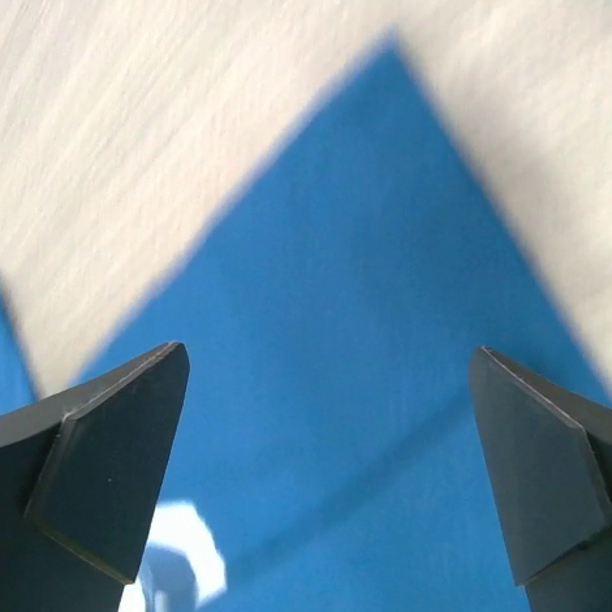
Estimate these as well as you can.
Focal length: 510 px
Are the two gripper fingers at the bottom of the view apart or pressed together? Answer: The two fingers are apart, with a wide gap between them.
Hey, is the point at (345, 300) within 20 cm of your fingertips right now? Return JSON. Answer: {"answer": true}
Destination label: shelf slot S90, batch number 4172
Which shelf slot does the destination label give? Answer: The label gives shelf slot S90.
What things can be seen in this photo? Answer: Blue fabric-like material, a pale surface, a white mark, dark gripper fingers
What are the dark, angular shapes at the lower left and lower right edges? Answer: They are the fingers of the gripper.
